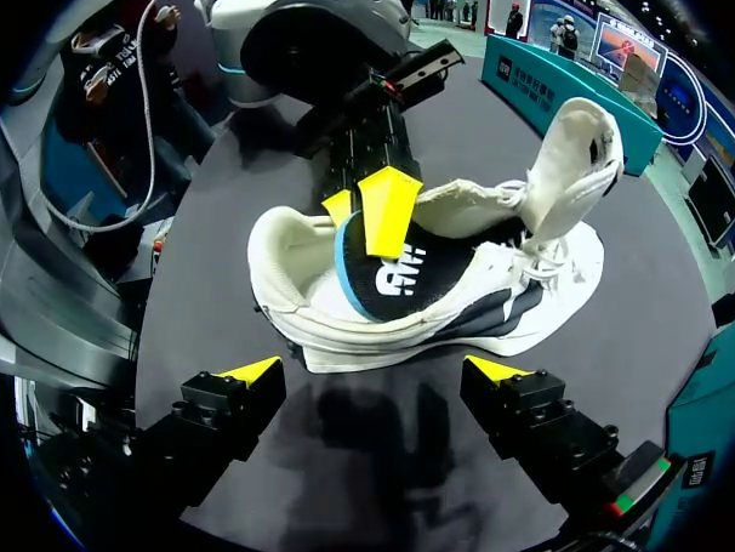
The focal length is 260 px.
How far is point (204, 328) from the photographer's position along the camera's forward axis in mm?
208

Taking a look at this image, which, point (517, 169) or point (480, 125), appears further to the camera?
point (480, 125)

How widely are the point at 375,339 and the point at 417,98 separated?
0.449 ft

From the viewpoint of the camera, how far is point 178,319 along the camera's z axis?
8.38 inches

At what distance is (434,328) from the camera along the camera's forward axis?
118 millimetres

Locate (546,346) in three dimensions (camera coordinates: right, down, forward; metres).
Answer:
(0.154, 0.062, 0.177)

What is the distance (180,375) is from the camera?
18.5 centimetres

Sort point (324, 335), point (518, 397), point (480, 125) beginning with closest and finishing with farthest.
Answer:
point (518, 397) < point (324, 335) < point (480, 125)

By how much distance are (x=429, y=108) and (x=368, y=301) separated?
41.0 cm

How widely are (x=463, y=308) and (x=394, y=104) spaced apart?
11.3cm

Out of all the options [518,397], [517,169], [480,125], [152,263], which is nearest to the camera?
[518,397]

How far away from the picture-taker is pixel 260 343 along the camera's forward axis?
0.199m

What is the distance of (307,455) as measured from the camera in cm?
15.4

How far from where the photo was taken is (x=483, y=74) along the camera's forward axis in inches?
17.32

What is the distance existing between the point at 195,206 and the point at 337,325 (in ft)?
1.008

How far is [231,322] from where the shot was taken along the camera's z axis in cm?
20.9

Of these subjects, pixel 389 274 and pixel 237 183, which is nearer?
pixel 389 274

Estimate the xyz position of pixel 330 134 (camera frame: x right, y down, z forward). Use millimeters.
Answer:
(-24, -90, 145)

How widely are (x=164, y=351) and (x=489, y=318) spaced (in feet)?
0.958

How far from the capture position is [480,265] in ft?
0.334

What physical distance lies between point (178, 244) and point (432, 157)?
34.5 centimetres

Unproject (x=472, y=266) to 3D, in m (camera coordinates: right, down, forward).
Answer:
(0.045, -0.004, 0.104)

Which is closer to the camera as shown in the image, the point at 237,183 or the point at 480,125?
the point at 237,183
